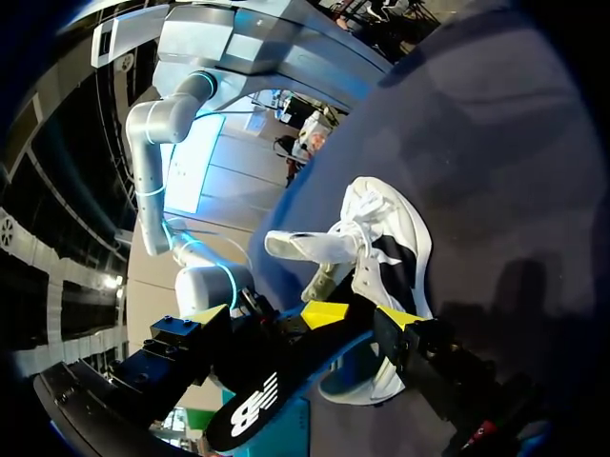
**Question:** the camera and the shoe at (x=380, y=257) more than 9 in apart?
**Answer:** No.

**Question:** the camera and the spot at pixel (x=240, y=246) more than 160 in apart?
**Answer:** No.

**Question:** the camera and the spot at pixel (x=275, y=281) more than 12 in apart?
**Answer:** Yes.

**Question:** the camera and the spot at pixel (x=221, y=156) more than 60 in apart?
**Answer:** Yes.

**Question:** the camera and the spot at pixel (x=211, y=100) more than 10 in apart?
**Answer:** Yes.

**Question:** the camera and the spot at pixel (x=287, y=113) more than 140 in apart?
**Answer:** No.

